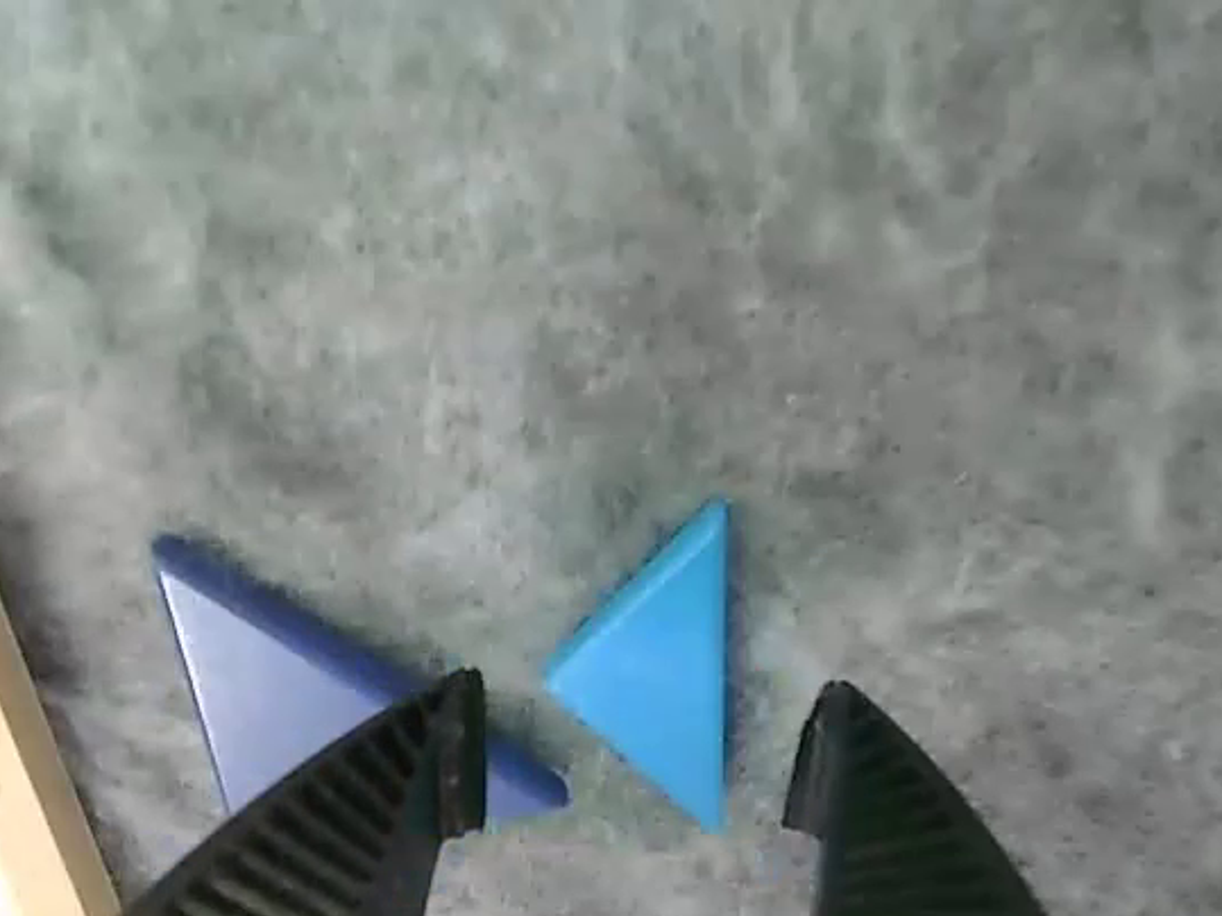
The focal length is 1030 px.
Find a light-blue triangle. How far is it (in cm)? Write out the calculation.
Pixel: (640, 669)
Edges: (552, 662), (724, 664)
Size in the image = √((724 − 552)² + (664 − 662)²) = 172 px
Physical size ≈ 2.3 cm
Distance from the camera = focal length × physical size / size in the image = 1030 × 2.3 / 172 = 13.8 cm
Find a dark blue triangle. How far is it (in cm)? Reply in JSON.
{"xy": [282, 685], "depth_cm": 14.2}
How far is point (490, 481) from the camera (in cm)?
13.8
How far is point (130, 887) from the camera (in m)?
0.164
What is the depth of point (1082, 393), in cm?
13.0
